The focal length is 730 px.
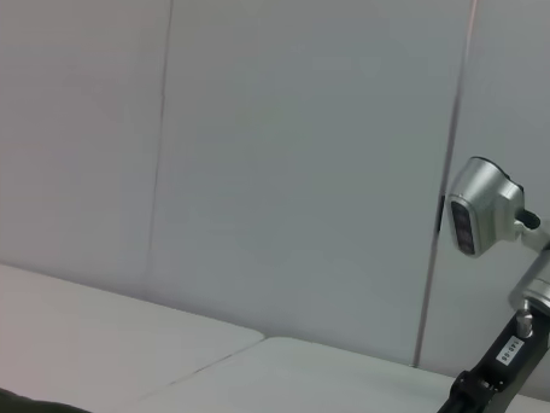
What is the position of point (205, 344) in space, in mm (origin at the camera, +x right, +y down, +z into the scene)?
(-72, 144, 766)

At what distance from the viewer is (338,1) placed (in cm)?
78.0

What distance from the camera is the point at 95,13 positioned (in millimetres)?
917

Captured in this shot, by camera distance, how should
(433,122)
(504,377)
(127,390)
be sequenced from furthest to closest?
(433,122) > (127,390) > (504,377)

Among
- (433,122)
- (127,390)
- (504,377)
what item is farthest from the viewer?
(433,122)

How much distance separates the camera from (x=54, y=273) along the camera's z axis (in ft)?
3.196

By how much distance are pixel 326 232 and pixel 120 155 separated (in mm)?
286

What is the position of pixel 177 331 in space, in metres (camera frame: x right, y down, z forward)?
(-0.106, 0.136, 0.802)

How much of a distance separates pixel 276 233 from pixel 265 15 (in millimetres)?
241

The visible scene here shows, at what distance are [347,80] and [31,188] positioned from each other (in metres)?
0.455

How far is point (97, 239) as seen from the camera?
94.2cm

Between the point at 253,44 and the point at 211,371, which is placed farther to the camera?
the point at 253,44

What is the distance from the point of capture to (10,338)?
0.724 m

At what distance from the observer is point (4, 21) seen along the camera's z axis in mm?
977

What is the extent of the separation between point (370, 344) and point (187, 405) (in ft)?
0.830

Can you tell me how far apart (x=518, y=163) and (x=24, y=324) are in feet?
1.716

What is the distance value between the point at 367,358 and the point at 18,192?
1.690 feet

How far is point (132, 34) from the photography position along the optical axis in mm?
897

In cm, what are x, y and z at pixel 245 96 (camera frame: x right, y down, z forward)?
(-3.3, -12.4, 83.6)

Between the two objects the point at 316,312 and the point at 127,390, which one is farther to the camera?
the point at 316,312

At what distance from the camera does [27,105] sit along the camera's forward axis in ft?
3.190

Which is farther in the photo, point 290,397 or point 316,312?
point 316,312

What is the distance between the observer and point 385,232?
0.774m
